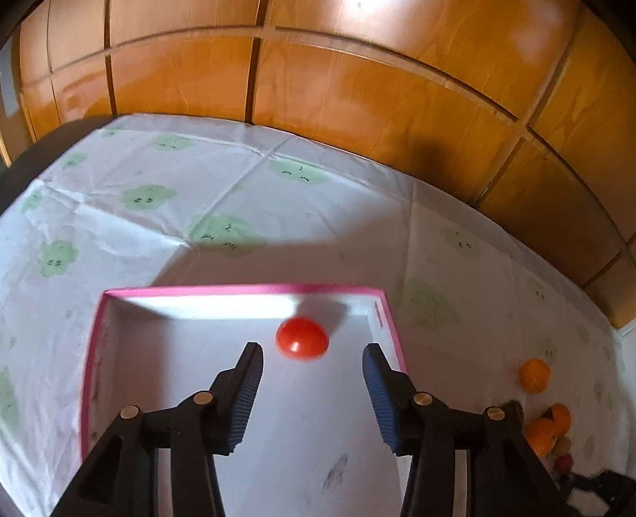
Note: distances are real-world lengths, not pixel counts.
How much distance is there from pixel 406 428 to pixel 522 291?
310 millimetres

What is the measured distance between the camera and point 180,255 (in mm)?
178

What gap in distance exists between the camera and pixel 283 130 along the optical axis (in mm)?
359

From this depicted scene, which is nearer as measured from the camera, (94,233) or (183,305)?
(183,305)

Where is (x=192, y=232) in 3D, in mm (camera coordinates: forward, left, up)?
(194, 103, 23)

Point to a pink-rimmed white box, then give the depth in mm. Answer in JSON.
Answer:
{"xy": [238, 289], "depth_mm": 143}

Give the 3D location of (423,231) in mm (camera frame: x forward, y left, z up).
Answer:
(261, -114, 31)

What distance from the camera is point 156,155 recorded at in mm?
258

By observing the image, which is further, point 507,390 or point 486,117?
point 486,117

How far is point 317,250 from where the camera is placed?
20.9cm

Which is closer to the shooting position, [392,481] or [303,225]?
[392,481]

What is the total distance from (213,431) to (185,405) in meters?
0.013

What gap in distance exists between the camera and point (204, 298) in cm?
13.9

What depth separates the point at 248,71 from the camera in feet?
0.968

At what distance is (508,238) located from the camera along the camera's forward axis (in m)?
0.318

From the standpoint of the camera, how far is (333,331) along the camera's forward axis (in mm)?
165

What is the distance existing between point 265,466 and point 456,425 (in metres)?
0.106

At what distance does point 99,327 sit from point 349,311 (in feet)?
0.537
